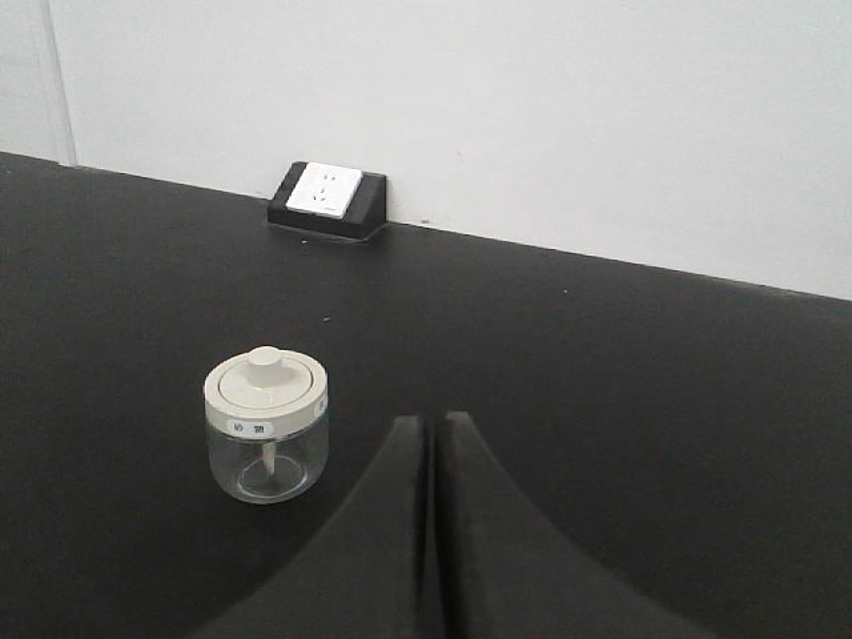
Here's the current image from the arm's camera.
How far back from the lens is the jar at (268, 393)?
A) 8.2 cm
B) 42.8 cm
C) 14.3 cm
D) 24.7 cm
B) 42.8 cm
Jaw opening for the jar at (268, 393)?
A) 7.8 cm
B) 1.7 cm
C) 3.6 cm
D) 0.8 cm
A) 7.8 cm
